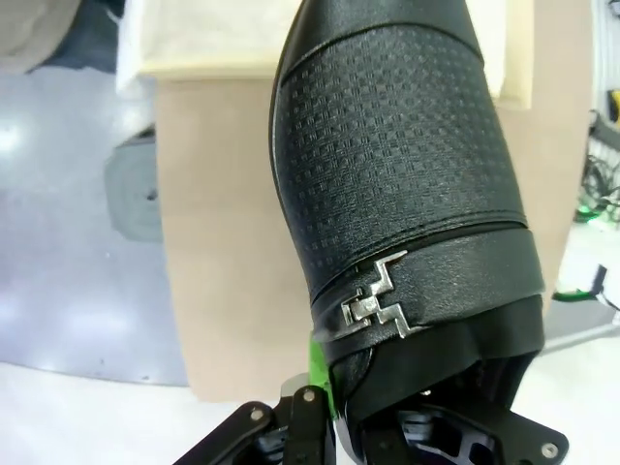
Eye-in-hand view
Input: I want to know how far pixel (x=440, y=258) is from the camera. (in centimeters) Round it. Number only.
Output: 9
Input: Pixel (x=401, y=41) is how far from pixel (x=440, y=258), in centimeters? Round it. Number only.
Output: 7
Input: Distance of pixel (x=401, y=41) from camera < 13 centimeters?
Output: yes
